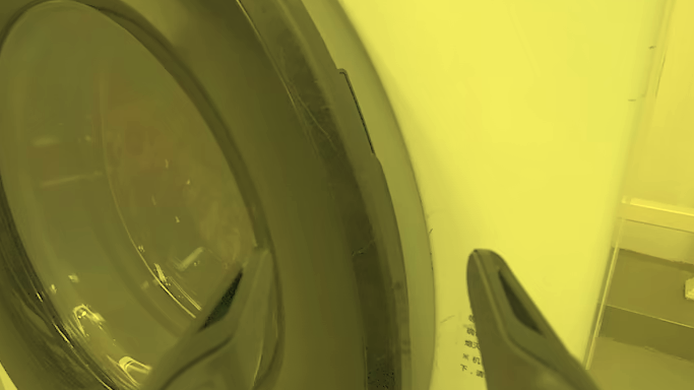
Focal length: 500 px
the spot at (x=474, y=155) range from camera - 19.8 cm
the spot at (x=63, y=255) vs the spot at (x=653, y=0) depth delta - 26.6 cm
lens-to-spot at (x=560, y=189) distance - 18.4 cm
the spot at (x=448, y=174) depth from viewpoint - 20.6 cm
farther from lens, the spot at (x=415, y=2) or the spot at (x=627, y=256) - the spot at (x=627, y=256)
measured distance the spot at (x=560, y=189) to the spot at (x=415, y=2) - 8.9 cm
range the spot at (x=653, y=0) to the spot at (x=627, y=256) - 117.9 cm
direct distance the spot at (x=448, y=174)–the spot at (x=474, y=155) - 1.4 cm
